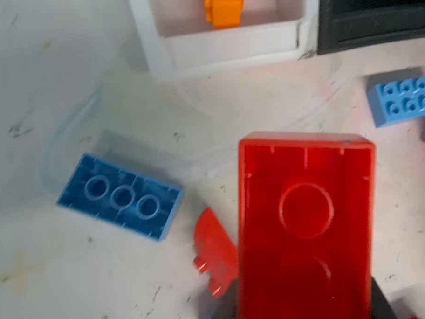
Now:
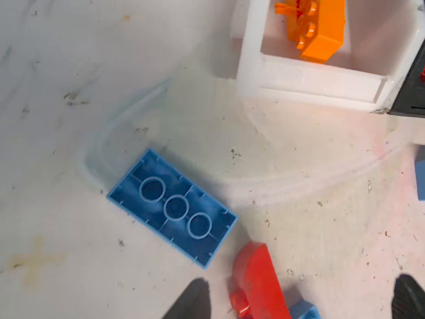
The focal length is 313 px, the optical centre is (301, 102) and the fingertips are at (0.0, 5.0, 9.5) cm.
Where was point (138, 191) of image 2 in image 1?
[85, 192]
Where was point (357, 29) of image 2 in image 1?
out of view
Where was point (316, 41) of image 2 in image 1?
[215, 9]
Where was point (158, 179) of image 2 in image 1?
[100, 177]
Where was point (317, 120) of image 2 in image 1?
[255, 82]
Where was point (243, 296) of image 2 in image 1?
[201, 258]
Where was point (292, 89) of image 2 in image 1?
[210, 61]
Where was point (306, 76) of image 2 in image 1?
[216, 45]
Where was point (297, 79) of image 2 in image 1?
[208, 50]
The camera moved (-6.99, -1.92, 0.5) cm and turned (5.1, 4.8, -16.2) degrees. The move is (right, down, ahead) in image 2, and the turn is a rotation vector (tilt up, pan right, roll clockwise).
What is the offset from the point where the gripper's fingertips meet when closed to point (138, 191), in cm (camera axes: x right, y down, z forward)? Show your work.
Same point in image 1: (85, 192)
Lens distortion: small
Without the rotation = (85, 192) rotated by (-5.1, -4.8, 16.2) degrees = (16, 155)
Disparity in x = 16 − 138 = -122 px
Pixels from centre = 16 − 301 = -285 px
Depth = (focal length × move right − pixels from centre × move ahead) ÷ disparity = (313 × (-6.99) − (-285) × 0.5) ÷ (-122) = (-2187.87 − (-142.5)) ÷ (-122) = -2045.37 ÷ (-122) = 16.8 cm
Right of the camera ≈ -8.7 cm
Down from the camera ≈ 4.4 cm
Offset = (right, down, depth) − fingertips = (-8.7, 4.4, 16.8) − (0.0, 5.0, 9.5) = (-8.7, -0.6, 7.3) cm
Between the fingers? no
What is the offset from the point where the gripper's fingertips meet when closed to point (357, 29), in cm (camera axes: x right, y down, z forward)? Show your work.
Same point in image 1: out of view, so can't triangulate
Depth ≈ 27.9 cm
Right of the camera ≈ 5.0 cm
Down from the camera ≈ -6.1 cm
Offset = (right, down, depth) − fingertips = (5.0, -6.1, 27.9) − (0.0, 5.0, 9.5) = (5.0, -11.1, 18.4) cm
Between the fingers? no
